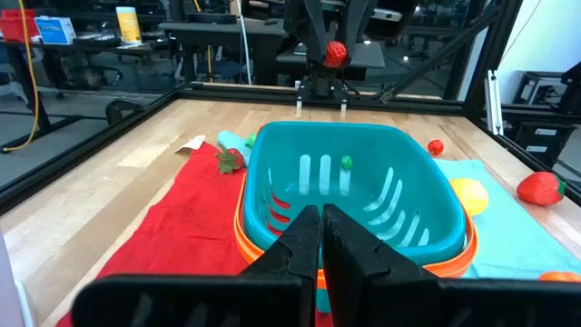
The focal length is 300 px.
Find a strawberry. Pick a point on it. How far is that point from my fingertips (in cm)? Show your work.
Where the fingertips would meet: pixel (320, 218), depth ≈ 11.0 cm
Strawberry: pixel (541, 187), depth ≈ 37.2 cm
Forward = object depth - fingertip depth = 37.2 - 11.0 = 26.2 cm
Right of the fingertips ≈ 30.7 cm
Down from the fingertips ≈ 0.7 cm
Distance = sqrt(forward^2 + right^2 + down^2) = sqrt(26.2^2 + 30.7^2 + 0.7^2) = 40.4 cm
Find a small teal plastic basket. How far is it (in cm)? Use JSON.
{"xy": [392, 191], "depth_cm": 33.1}
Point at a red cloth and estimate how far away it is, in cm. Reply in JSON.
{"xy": [182, 241], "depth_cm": 29.5}
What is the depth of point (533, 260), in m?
0.294
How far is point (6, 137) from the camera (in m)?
2.279
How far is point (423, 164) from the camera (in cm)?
26.5
